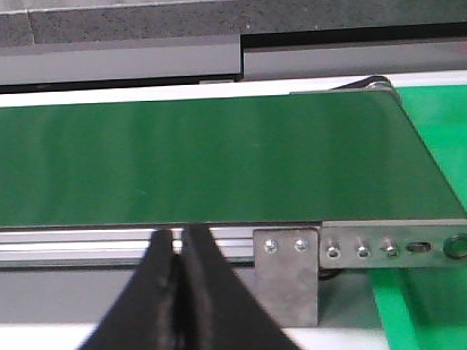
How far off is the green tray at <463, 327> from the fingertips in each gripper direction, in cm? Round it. 15 right; 14 down; 14 forward
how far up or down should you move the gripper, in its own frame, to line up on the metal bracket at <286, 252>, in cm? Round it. 10 down
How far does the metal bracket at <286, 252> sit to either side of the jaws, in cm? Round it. 6 right
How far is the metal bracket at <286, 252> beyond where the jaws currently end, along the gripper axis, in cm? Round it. 15
